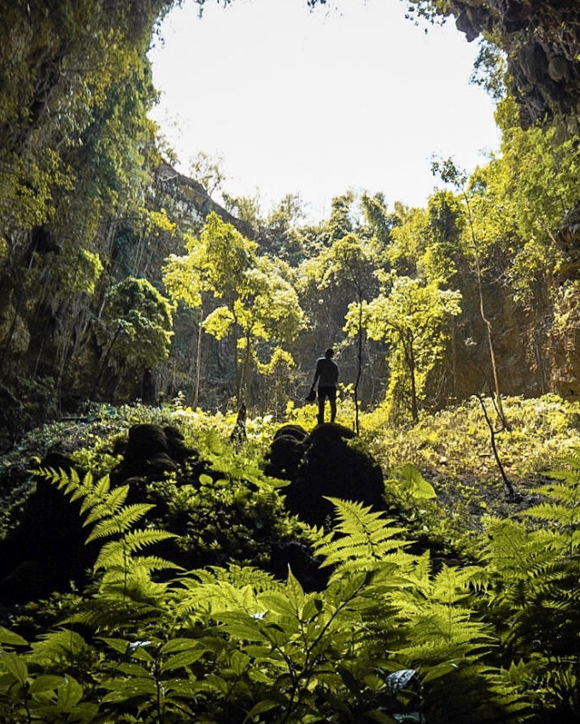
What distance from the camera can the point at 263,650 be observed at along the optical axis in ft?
4.61

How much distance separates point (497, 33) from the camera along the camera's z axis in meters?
13.8

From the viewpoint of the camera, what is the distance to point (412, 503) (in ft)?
21.9

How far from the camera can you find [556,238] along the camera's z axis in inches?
576

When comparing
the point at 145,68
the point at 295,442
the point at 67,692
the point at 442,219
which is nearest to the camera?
the point at 67,692

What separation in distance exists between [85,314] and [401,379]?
12.8 metres

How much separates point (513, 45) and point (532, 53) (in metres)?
1.00

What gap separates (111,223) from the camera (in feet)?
70.0

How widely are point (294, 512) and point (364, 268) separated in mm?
28551

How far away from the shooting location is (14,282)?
16.4m

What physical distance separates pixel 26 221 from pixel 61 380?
7.83 m

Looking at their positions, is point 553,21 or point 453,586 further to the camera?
point 553,21

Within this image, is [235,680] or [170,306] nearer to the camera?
[235,680]

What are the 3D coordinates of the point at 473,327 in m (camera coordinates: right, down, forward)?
(9.19, -1.70, 23.55)

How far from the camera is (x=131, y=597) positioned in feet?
5.86

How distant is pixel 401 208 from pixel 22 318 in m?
27.7

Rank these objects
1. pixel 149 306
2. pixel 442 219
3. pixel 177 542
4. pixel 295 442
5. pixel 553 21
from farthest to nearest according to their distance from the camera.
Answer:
pixel 442 219, pixel 149 306, pixel 553 21, pixel 295 442, pixel 177 542

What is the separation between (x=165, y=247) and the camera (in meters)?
28.4

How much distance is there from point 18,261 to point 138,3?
8.59 metres

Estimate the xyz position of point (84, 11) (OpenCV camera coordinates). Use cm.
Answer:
(-423, -727, 1059)

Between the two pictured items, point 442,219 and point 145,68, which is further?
point 442,219

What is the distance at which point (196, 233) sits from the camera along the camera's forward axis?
3114cm

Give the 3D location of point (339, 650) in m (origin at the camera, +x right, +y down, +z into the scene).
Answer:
(0.16, 0.90, 1.50)
